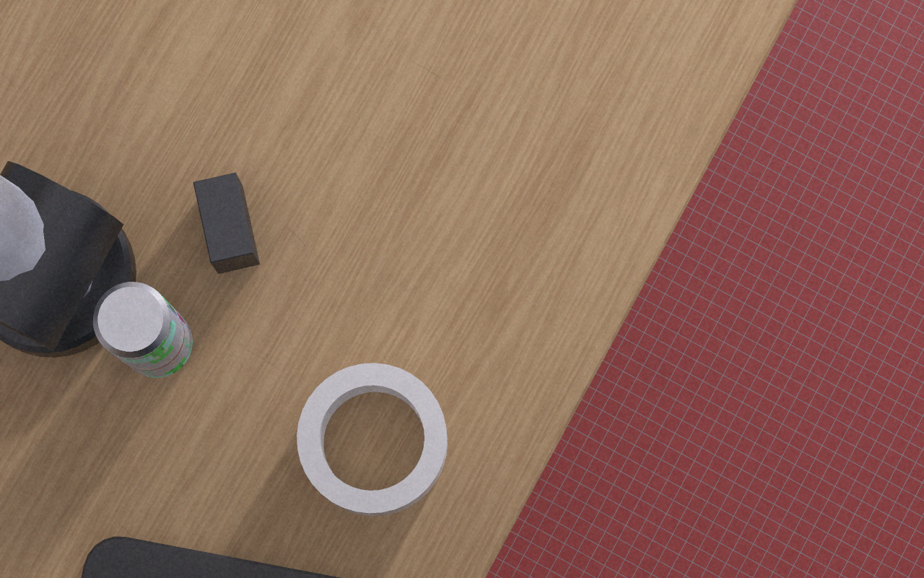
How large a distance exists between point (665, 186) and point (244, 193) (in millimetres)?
318

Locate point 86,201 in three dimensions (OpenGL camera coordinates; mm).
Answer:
(-260, 60, -1501)

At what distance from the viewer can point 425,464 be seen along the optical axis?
1556 mm

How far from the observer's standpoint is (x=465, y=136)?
1641mm

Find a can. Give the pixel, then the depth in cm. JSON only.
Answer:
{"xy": [142, 329], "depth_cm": 148.4}

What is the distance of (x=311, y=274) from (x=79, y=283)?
19.0cm

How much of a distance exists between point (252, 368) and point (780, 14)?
0.484 meters

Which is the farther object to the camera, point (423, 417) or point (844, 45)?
point (844, 45)

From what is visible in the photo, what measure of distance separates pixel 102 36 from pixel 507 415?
1.390ft

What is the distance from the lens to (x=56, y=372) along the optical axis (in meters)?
1.615

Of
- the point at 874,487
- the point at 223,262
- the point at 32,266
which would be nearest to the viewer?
the point at 32,266

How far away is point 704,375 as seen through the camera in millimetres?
2285

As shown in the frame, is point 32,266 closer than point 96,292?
Yes

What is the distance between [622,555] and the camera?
2257 millimetres

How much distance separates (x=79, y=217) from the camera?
1.500 meters

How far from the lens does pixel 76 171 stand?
1.638 metres

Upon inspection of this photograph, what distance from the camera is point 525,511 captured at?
2.264 metres

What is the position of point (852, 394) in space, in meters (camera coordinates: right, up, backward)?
(0.412, -0.111, -2.282)
